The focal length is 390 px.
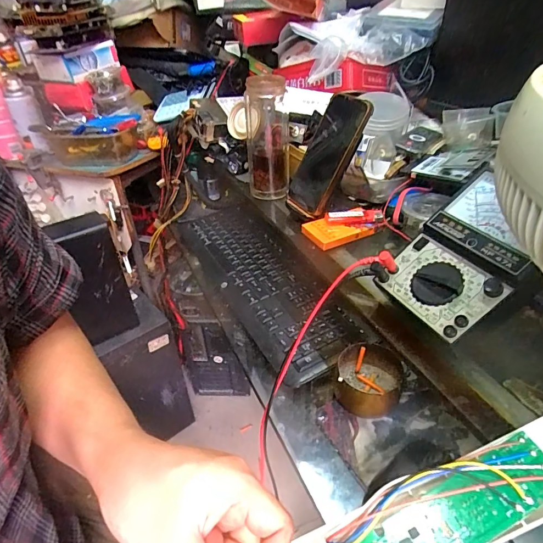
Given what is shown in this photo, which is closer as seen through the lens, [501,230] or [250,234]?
[501,230]

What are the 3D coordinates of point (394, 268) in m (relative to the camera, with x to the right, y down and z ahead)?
(0.125, -0.003, 0.400)

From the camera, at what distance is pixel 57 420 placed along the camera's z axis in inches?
11.86

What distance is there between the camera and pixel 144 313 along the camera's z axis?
95.9 cm

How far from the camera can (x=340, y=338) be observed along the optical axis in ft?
1.743

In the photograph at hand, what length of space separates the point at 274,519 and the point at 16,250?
24.6 cm

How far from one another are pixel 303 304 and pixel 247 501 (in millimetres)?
370

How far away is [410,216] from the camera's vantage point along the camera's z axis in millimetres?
524

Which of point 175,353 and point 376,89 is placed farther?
point 175,353

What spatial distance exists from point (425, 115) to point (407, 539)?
679mm

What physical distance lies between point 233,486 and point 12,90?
89.4cm

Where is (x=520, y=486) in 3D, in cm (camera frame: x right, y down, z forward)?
(14.6, 12.6, 22.9)

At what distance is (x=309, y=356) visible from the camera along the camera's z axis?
0.512m

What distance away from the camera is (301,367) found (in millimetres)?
504

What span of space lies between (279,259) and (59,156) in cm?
52.3

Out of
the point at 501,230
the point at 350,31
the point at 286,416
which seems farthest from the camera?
the point at 350,31

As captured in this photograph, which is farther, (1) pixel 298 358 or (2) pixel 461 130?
(2) pixel 461 130

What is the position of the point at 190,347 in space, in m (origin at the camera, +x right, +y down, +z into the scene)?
(-0.244, 0.227, 1.180)

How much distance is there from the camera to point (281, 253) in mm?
695

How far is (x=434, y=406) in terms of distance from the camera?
1.526ft

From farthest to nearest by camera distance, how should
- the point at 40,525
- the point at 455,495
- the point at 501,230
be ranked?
the point at 501,230
the point at 40,525
the point at 455,495

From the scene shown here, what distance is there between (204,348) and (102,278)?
0.439m

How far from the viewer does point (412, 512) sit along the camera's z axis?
9.13 inches
